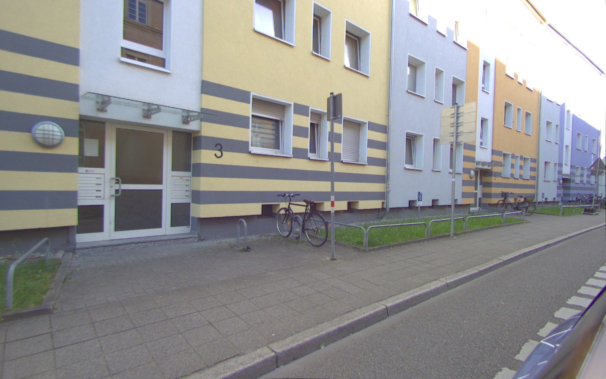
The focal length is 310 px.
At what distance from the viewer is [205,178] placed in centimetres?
659

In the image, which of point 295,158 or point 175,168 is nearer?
point 175,168

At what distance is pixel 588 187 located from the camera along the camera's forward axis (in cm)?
2744

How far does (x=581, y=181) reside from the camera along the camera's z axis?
85.7 feet

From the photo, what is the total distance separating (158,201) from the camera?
638 centimetres

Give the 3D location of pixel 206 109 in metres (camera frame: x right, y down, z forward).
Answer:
(-1.92, -1.52, 6.53)

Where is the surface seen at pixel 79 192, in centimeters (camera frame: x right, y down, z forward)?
(-386, 12, 552)

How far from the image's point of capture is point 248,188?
7.30 metres

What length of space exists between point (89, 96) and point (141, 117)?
2.73 ft

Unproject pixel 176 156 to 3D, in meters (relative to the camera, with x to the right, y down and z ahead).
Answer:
(-2.59, -0.59, 6.60)

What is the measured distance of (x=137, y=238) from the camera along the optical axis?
6.06m

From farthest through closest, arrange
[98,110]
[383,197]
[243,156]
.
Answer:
1. [383,197]
2. [243,156]
3. [98,110]

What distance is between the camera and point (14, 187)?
15.2ft

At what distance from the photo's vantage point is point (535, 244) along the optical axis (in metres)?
7.89

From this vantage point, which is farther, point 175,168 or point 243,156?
point 243,156

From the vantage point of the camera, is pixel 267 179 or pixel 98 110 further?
pixel 267 179

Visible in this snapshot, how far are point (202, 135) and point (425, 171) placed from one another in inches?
363

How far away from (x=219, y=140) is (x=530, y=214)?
50.7 feet

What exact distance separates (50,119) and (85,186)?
1232 mm

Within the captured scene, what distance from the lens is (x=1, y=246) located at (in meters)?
4.66

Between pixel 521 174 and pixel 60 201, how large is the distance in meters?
22.3

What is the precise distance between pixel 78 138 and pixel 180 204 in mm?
2210

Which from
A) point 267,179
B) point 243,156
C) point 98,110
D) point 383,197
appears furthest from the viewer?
point 383,197
